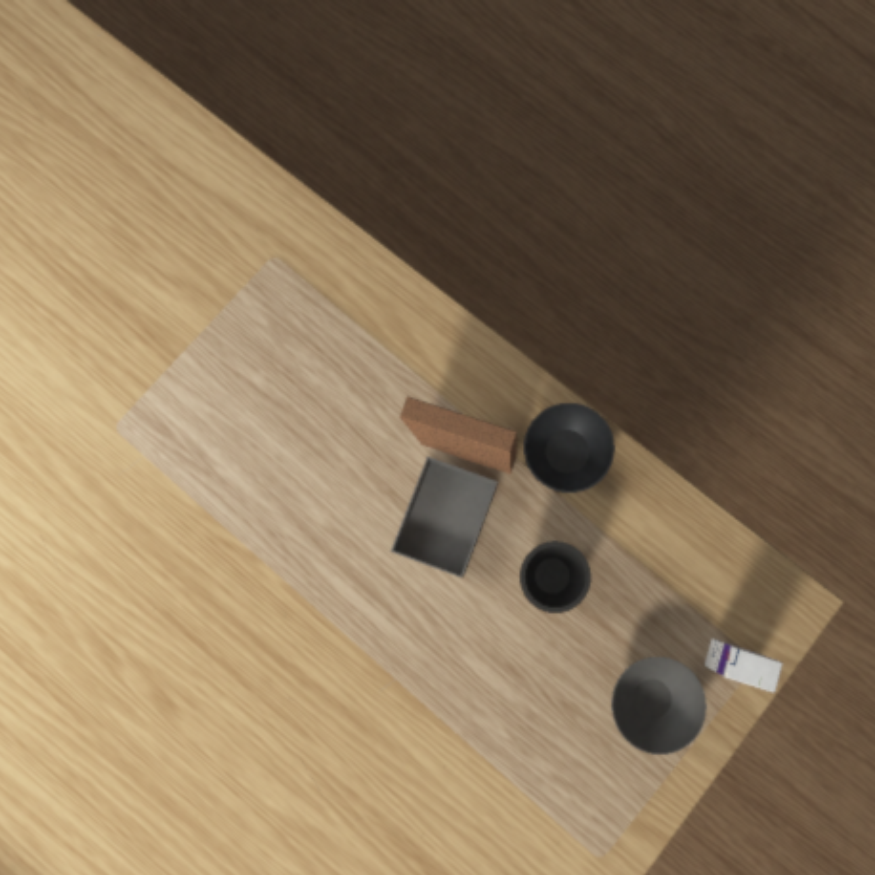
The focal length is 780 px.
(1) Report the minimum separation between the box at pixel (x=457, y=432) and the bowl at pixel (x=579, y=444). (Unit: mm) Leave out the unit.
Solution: 6
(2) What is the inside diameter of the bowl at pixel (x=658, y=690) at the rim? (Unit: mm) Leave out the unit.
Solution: 81
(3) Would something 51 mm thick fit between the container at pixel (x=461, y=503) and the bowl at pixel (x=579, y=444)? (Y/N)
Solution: N
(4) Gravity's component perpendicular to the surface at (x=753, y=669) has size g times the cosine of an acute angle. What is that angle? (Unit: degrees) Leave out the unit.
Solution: 0
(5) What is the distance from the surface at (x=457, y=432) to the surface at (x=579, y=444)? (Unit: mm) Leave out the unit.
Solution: 176
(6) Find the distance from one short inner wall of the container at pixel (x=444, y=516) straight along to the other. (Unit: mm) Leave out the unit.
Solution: 90
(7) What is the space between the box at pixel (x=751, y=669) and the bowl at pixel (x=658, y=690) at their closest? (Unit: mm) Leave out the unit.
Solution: 16
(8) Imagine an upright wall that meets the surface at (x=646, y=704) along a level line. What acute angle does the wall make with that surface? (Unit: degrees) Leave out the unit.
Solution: 89
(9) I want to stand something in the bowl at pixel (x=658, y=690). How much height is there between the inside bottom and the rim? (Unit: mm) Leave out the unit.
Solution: 34
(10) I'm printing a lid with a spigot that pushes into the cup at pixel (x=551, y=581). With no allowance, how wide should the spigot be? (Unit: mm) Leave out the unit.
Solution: 52
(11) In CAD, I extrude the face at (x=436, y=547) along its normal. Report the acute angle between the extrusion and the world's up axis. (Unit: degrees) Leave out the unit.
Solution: 0
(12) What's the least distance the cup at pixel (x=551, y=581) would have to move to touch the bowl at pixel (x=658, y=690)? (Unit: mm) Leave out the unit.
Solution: 72
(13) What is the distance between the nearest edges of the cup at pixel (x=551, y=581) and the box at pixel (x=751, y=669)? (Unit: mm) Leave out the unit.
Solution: 127
